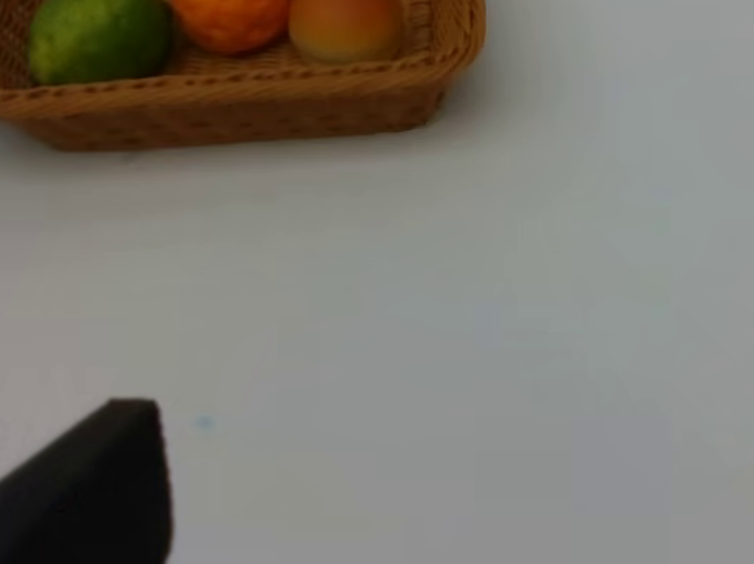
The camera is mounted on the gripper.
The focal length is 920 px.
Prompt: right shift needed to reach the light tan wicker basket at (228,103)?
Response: nope

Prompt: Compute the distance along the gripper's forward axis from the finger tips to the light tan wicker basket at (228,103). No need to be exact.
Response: Around 0.38m forward.

